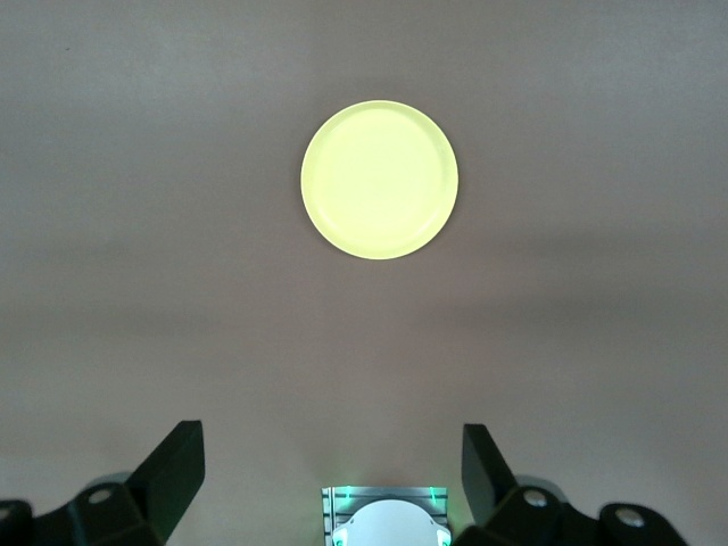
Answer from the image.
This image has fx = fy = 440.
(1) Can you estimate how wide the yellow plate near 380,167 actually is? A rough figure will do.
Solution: Approx. 183 millimetres.
